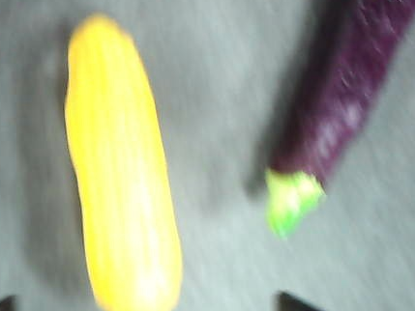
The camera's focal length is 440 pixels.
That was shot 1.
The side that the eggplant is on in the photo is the right.
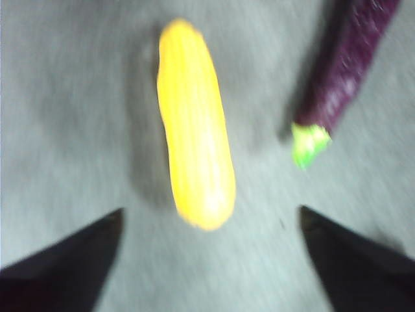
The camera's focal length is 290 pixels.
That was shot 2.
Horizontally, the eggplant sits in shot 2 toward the right.
